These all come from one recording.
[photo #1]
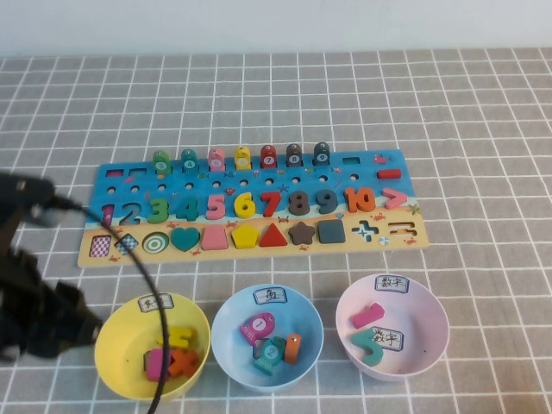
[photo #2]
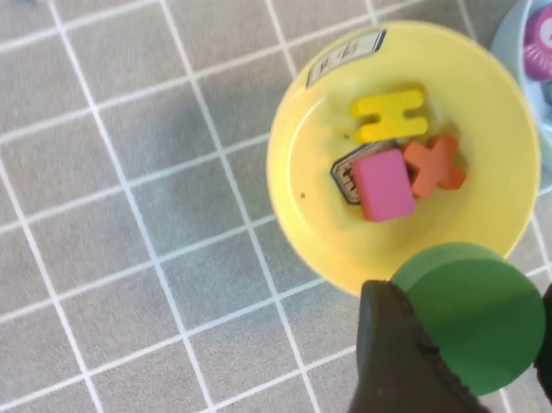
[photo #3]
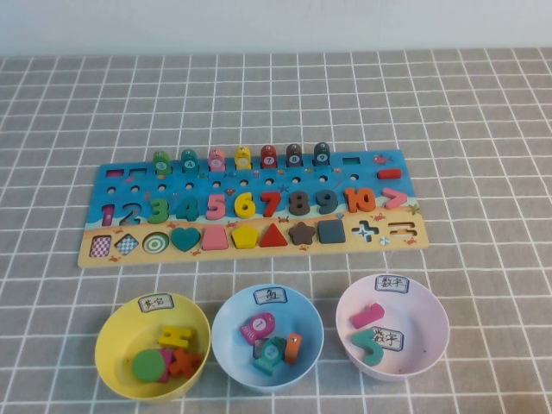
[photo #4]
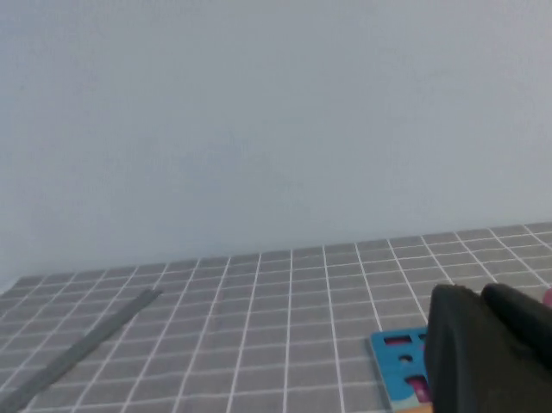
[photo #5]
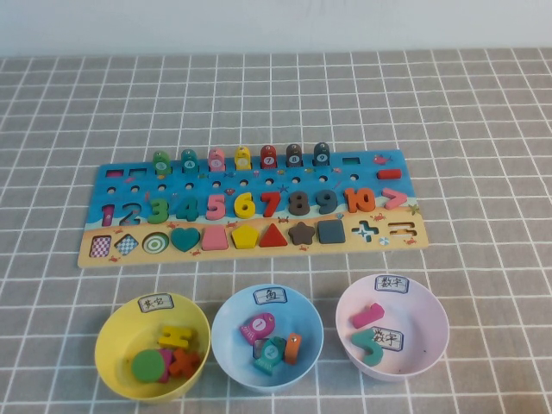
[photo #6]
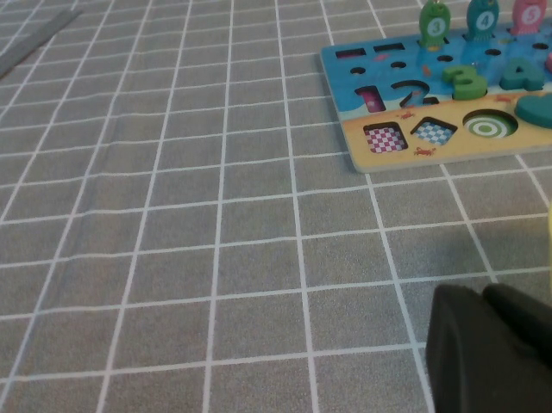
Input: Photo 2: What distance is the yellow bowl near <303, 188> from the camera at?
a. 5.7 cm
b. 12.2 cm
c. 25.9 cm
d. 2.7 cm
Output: c
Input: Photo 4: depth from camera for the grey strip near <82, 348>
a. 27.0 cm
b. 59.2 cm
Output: b
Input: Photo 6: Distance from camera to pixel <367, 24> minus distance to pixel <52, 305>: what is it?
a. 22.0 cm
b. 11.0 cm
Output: a
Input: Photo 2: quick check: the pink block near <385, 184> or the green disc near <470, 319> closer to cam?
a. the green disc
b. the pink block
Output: a
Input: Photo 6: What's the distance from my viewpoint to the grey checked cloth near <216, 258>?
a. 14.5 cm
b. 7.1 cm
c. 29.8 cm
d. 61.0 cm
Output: c
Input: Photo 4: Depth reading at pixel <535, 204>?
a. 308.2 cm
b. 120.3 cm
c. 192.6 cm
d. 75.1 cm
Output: d
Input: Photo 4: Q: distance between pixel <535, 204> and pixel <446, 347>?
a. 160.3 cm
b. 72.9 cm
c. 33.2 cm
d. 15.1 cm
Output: b
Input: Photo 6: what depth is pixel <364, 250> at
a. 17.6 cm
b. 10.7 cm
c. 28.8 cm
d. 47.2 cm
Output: c
